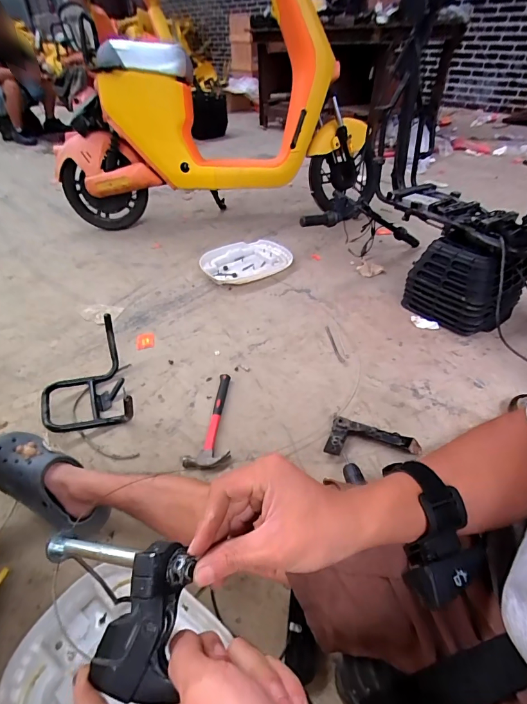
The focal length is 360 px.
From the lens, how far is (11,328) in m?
1.173

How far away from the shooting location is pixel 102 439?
2.770 ft

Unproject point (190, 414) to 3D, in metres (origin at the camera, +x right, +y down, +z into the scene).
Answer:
(-0.181, 0.154, 0.890)

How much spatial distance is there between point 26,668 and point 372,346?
974mm

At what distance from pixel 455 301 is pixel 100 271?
1.271 meters

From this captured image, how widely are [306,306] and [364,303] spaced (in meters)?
0.204

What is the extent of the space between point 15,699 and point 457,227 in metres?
1.358

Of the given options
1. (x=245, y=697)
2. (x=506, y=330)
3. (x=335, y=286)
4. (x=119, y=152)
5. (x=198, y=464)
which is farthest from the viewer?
(x=119, y=152)

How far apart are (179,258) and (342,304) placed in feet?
2.267

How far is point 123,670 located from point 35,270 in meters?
1.589

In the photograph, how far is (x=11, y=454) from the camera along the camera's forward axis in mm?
685

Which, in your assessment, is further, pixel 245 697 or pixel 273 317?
pixel 273 317

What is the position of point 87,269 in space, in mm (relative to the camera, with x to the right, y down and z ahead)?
(-711, -334, 1449)

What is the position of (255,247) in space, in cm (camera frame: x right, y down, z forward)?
(-3.3, -43.5, 149.4)

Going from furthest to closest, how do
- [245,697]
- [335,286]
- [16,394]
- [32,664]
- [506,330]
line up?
[335,286] > [506,330] > [16,394] > [32,664] > [245,697]

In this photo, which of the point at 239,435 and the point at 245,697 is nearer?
the point at 245,697

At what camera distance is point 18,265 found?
149.3 cm

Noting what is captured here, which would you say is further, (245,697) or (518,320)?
(518,320)

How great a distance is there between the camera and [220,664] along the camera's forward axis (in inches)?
7.56

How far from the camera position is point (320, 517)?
0.249 m

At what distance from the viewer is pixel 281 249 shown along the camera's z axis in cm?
149.0

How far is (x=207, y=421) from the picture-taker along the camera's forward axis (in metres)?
0.877

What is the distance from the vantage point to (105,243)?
1.613 meters
